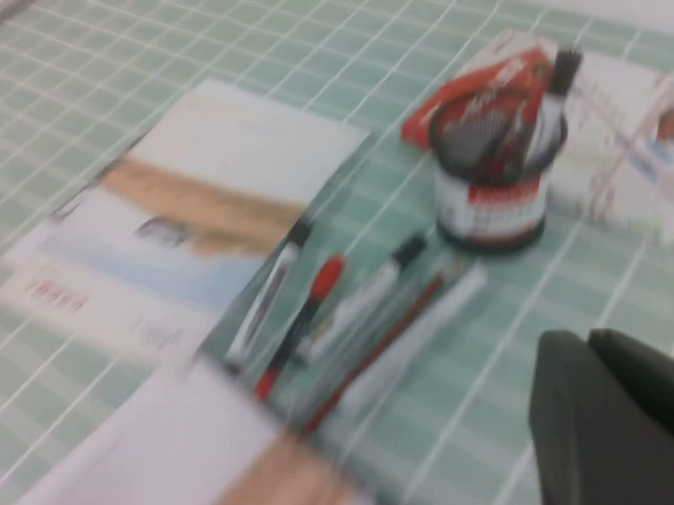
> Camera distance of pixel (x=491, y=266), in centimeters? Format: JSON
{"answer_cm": 48.9}
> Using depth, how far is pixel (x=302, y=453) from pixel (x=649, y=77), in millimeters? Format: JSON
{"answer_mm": 451}
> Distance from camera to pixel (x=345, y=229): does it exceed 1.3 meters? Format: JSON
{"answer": false}
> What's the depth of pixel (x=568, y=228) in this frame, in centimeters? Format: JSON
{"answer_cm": 50.2}
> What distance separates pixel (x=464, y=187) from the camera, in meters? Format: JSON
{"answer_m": 0.451}
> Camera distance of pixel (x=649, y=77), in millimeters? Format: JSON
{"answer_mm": 575}
